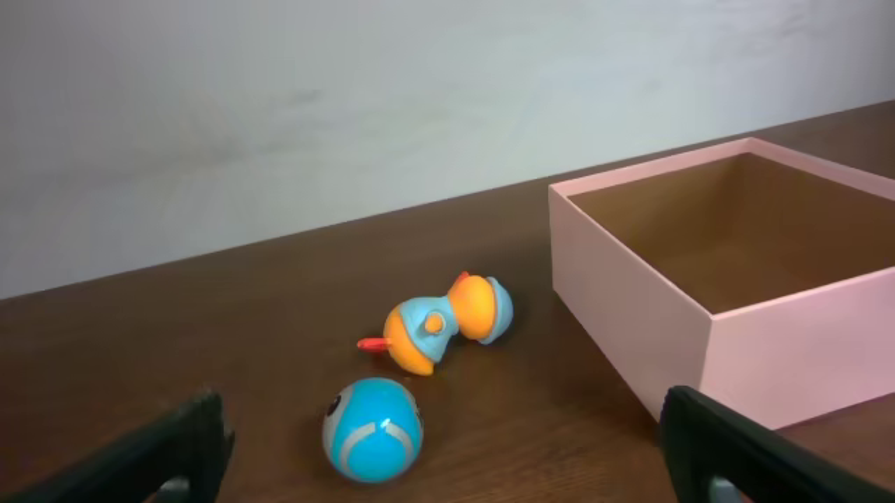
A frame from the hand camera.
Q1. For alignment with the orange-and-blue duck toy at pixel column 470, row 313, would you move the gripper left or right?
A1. Confirmed: right.

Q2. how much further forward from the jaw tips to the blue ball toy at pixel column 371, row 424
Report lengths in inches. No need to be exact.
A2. Around 4 inches forward.

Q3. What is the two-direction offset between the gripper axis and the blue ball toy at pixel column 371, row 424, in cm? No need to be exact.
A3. It's 4 centimetres left and 12 centimetres down in the gripper's frame.

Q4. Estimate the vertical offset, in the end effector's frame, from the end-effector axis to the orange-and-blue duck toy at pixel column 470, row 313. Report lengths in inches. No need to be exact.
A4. Go 5 inches down.

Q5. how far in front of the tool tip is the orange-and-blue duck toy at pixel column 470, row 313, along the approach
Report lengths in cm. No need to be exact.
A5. Around 22 centimetres to go.

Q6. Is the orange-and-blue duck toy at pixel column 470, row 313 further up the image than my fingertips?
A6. Yes.

